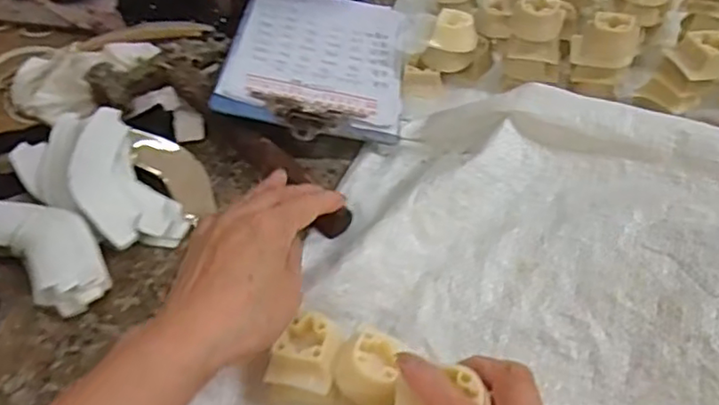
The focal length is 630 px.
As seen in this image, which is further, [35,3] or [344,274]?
[35,3]

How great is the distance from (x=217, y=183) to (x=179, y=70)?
0.117 metres

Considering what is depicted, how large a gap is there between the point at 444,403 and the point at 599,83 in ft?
1.179

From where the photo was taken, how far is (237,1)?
0.632m

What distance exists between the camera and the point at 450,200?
1.422ft

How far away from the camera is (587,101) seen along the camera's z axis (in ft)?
1.459

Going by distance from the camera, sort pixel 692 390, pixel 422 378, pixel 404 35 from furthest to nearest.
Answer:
pixel 404 35
pixel 692 390
pixel 422 378

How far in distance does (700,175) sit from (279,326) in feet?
0.959

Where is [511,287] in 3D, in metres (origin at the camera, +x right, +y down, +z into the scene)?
(0.096, 0.054, 0.400)

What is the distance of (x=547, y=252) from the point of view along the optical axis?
410 mm

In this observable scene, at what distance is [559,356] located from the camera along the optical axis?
0.372 m

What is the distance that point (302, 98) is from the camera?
0.506m

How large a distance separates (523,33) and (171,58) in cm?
30.0

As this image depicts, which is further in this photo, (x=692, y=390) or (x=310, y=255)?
(x=310, y=255)

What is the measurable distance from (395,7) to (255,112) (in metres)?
0.251

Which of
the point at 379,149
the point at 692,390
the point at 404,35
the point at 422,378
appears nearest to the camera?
the point at 422,378

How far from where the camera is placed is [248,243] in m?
0.325

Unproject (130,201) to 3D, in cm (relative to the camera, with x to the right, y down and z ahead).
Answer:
(-16.2, -0.1, 44.1)

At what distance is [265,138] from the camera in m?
0.479

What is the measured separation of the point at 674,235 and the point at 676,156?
0.204ft

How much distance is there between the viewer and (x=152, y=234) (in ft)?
1.446

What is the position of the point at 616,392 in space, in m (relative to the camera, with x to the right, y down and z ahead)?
(0.143, 0.106, 0.355)
